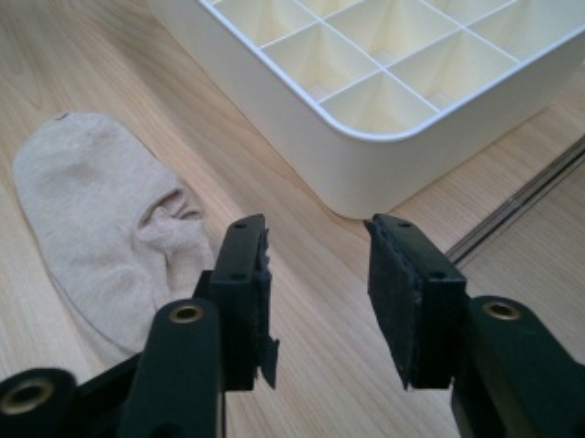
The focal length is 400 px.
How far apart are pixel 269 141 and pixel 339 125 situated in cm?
9.6

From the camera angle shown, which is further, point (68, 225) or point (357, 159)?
point (68, 225)

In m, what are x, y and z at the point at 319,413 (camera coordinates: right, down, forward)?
(0.012, 0.087, 0.176)

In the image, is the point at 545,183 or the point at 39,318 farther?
the point at 545,183

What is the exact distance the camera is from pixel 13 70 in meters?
0.304

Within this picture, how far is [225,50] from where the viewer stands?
0.220 metres

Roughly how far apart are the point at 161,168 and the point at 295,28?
132 mm

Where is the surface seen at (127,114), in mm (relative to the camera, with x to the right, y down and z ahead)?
(-116, -74, 276)

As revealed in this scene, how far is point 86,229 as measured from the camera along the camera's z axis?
226 millimetres

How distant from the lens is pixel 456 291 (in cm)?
7.1

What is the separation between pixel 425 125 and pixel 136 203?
167 millimetres

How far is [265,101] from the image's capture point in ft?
0.697

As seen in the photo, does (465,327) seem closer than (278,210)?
Yes

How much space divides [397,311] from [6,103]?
1.064ft

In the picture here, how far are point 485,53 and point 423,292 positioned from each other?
215 mm

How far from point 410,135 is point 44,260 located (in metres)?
0.203

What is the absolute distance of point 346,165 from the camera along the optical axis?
0.180 metres

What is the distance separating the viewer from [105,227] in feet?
0.745

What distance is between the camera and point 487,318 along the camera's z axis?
0.218 feet

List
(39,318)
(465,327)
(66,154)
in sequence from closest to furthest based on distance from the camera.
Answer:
(465,327) < (39,318) < (66,154)

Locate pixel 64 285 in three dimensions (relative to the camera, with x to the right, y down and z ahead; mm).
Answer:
(-122, 36, 209)

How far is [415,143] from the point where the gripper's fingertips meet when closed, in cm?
8.2

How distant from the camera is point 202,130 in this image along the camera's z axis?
0.873 ft

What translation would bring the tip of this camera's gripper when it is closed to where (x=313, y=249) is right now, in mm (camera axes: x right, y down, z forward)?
(5, 10, 106)

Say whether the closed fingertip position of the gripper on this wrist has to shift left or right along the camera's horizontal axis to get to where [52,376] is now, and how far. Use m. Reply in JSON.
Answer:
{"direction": "left", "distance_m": 0.042}

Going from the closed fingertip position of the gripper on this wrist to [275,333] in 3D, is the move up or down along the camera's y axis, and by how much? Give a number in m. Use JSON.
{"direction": "down", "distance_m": 0.050}

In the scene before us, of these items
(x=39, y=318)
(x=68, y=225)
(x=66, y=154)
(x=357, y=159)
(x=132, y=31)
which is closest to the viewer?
(x=357, y=159)
